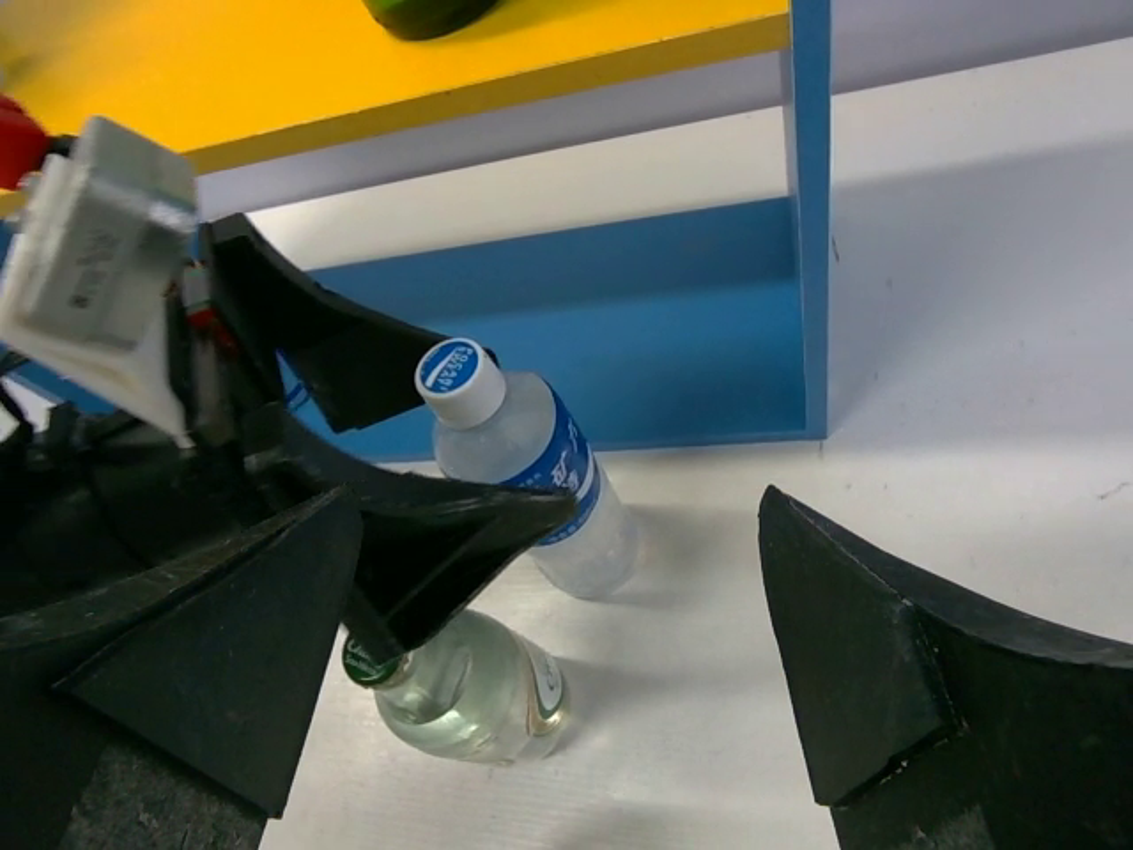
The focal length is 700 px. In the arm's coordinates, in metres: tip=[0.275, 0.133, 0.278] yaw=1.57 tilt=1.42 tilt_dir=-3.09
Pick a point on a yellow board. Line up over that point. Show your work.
Yellow board: pixel (234, 84)
Going straight down, the gripper lands at: (735, 705)
Offset right in the image ≈ -0.146 m
Offset up in the image ≈ 0.207 m
Image right, in the arm's axes = (cos(yaw), sin(yaw)) = (cos(1.57), sin(1.57)) = (0.001, 1.000)
Image up, in the arm's axes = (-sin(yaw), cos(yaw)) = (-1.000, 0.001)
Move = offset right × image right + offset up × image up = -0.146 × (0.001, 1.000) + 0.207 × (-1.000, 0.001) = (-0.207, -0.146) m
Goal = tip + move = (0.275, 0.133) + (-0.207, -0.146) = (0.068, -0.013) m
Length of the move = √((-0.207)² + (-0.146)²) = 0.253 m
Lined up already (within 0.02 m)? 0.253 ≥ 0.02, so no
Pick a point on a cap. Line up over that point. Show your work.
Cap: pixel (462, 385)
Going straight down, the gripper lands at: (735, 705)
Offset right in the image ≈ -0.064 m
Offset up in the image ≈ 0.086 m
Image right, in the arm's axes = (cos(yaw), sin(yaw)) = (cos(1.57), sin(1.57)) = (0.001, 1.000)
Image up, in the arm's axes = (-sin(yaw), cos(yaw)) = (-1.000, 0.001)
Move = offset right × image right + offset up × image up = -0.064 × (0.001, 1.000) + 0.086 × (-1.000, 0.001) = (-0.086, -0.064) m
Goal = tip + move = (0.275, 0.133) + (-0.086, -0.064) = (0.189, 0.069) m
Length of the move = √((-0.086)² + (-0.064)²) = 0.107 m
Lined up already (within 0.02 m)? 0.107 ≥ 0.02, so no
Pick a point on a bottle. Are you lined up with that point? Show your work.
Bottle: pixel (505, 429)
Going straight down, the gripper lands at: (735, 705)
Offset right in the image ≈ -0.060 m
Offset up in the image ≈ 0.082 m
Image right, in the arm's axes = (cos(yaw), sin(yaw)) = (cos(1.57), sin(1.57)) = (0.001, 1.000)
Image up, in the arm's axes = (-sin(yaw), cos(yaw)) = (-1.000, 0.001)
Move = offset right × image right + offset up × image up = -0.060 × (0.001, 1.000) + 0.082 × (-1.000, 0.001) = (-0.082, -0.060) m
Goal = tip + move = (0.275, 0.133) + (-0.082, -0.060) = (0.193, 0.073) m
Length of the move = √((-0.082)² + (-0.060)²) = 0.102 m
Lined up (within 0.02 m)? 0.102 ≥ 0.02, so no
